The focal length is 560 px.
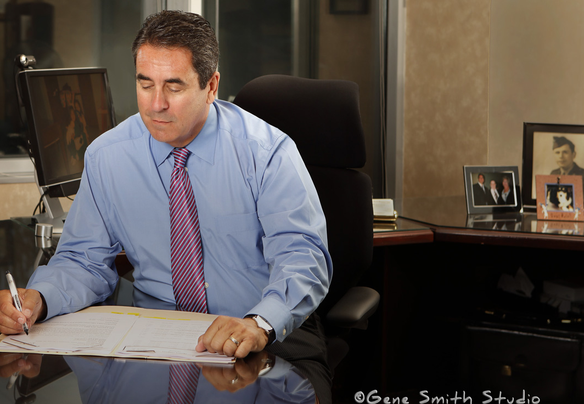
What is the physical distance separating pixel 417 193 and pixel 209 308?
78.4 inches

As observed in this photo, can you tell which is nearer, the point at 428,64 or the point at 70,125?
the point at 70,125

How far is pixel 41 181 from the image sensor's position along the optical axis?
1.69 meters

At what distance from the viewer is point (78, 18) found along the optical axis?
2409 millimetres

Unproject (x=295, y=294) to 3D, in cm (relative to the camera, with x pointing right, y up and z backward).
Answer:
(1, -18, -109)

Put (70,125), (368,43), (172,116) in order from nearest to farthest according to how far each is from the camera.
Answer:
(172,116) < (70,125) < (368,43)

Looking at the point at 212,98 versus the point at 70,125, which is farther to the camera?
the point at 70,125

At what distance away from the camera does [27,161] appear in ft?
7.66

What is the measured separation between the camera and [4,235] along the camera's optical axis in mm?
1783

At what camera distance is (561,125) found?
7.63 feet

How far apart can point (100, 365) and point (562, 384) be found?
1.76m

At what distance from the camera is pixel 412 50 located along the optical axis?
3.02 meters

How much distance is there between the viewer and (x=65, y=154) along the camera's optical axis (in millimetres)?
1816

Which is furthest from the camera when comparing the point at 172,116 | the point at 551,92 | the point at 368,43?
the point at 368,43

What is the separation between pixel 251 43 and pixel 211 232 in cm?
191

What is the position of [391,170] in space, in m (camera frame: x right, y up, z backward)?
(0.56, 0.18, -3.19)

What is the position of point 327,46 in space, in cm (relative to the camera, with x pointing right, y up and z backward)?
(20, 88, -315)

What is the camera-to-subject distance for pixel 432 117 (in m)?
2.96

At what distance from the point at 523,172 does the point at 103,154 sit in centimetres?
174

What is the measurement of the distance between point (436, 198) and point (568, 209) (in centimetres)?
69

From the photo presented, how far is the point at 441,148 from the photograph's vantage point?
2.95 m

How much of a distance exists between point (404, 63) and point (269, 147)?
77.6 inches

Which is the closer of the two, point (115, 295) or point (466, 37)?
point (115, 295)
